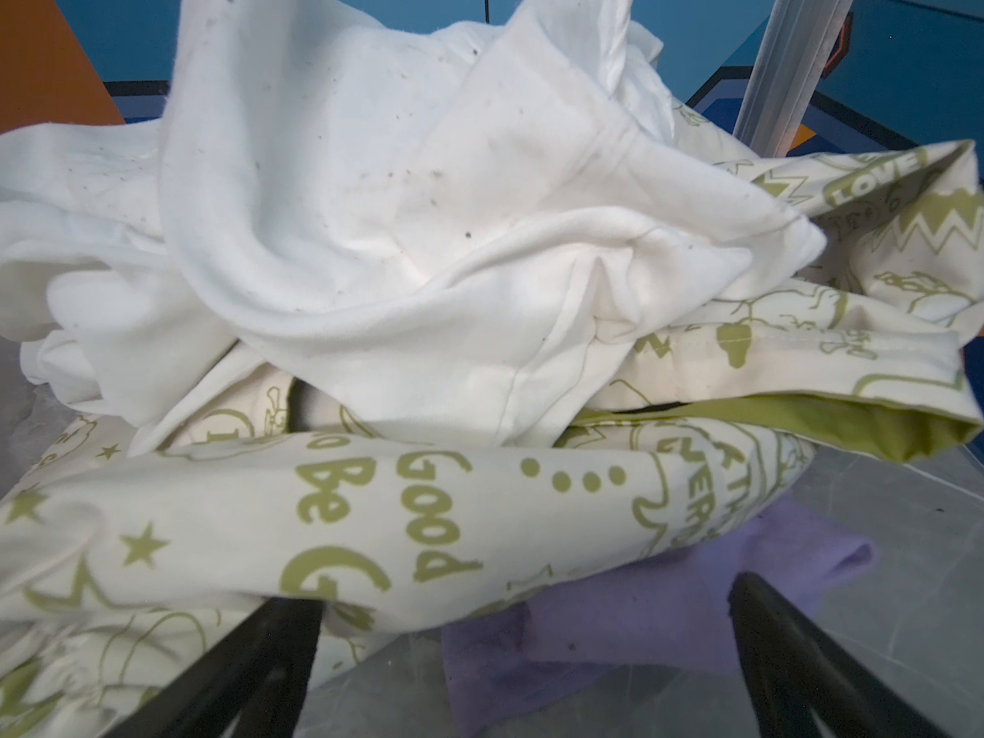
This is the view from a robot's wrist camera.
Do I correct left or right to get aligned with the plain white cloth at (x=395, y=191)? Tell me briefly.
The plain white cloth at (x=395, y=191)? left.
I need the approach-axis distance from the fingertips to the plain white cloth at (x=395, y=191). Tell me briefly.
Approx. 2.6 inches.
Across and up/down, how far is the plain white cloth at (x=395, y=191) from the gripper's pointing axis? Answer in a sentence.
You'd move 1.4 inches left and 2.9 inches up.
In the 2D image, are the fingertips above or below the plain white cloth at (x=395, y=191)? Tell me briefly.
In the 2D image, the fingertips are below the plain white cloth at (x=395, y=191).
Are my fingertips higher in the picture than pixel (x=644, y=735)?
Yes.
